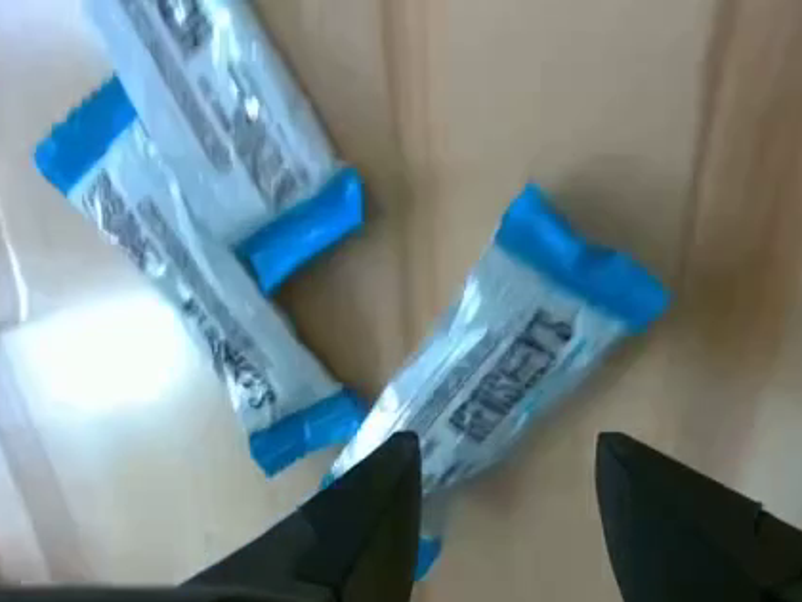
Centering the tool tip on the blue-and-white bar at (518, 373) calls for a sideways translation of 0.2 centimetres to the right.
In the wrist camera image, the vertical offset of the blue-and-white bar at (518, 373) from the gripper's pointing line is 1.1 centimetres up.
Projected onto the approach axis, the distance from the fingertips to the blue-and-white bar at (518, 373) comes to 1.1 centimetres.
